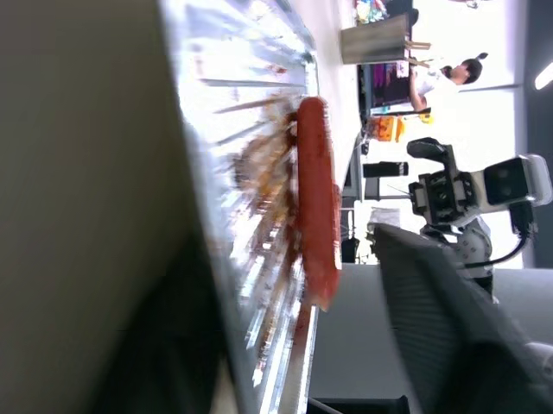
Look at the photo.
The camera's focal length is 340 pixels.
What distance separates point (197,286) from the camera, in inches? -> 2.6 inches
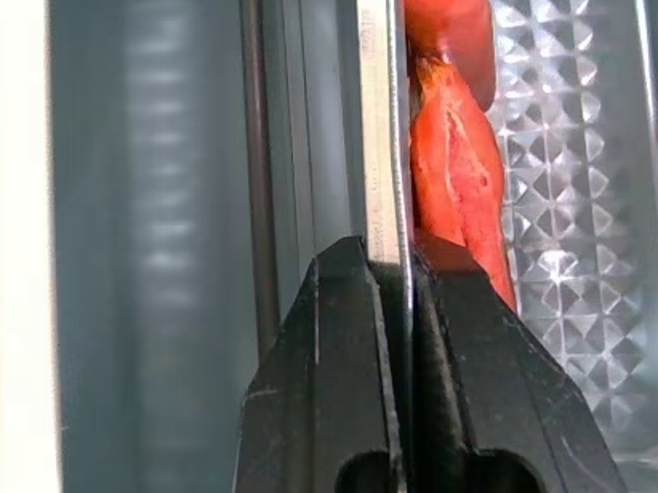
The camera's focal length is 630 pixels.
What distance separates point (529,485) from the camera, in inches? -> 2.3 inches
